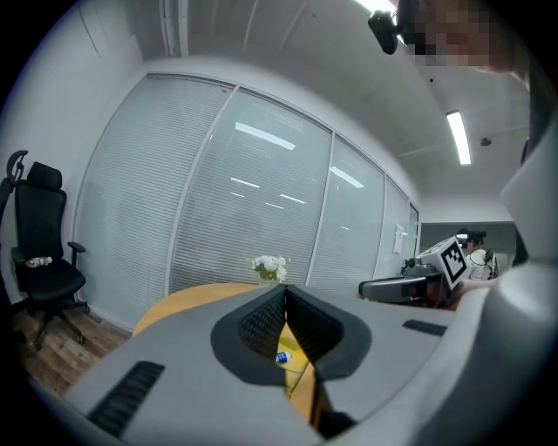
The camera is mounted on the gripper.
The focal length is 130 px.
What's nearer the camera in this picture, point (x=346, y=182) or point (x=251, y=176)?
point (x=251, y=176)
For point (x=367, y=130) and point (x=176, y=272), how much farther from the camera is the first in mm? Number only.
770
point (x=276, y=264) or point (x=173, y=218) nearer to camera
point (x=276, y=264)
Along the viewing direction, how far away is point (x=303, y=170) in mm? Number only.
1117
